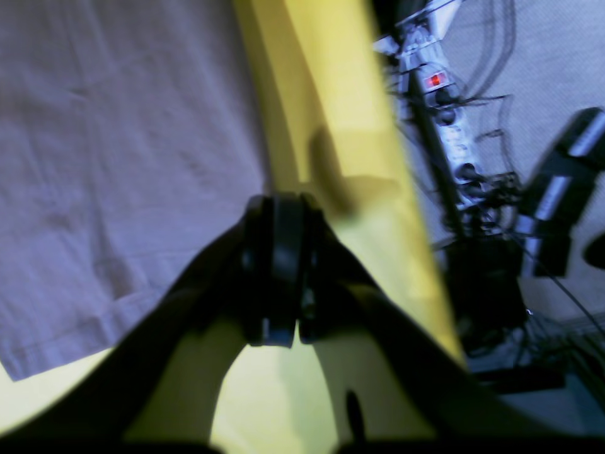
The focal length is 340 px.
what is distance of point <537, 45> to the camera About 787 millimeters.
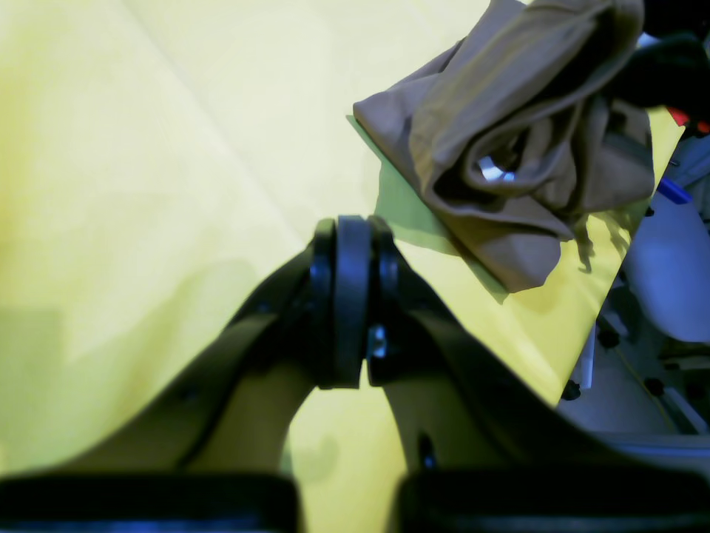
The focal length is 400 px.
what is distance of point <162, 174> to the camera About 172 millimeters.
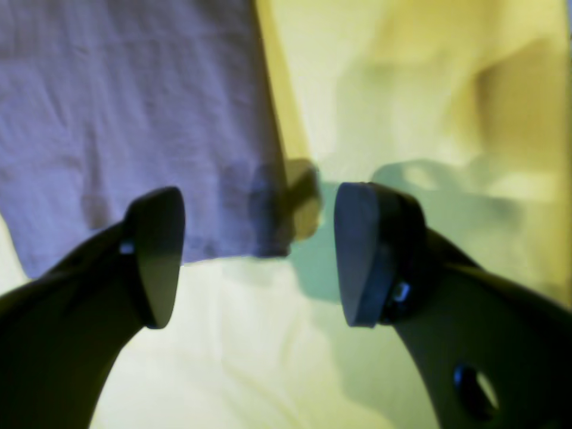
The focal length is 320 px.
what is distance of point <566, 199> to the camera About 132 millimeters.
